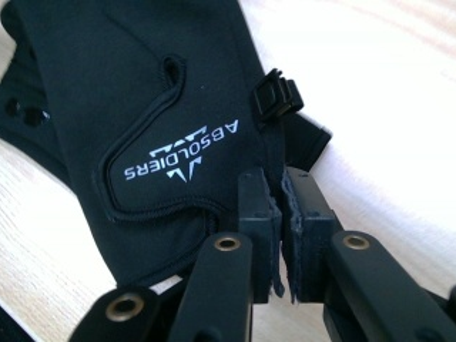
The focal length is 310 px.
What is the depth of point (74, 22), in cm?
15.9
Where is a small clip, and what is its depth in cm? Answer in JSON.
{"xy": [275, 96], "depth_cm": 9.5}
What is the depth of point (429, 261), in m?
0.134
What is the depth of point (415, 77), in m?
0.157
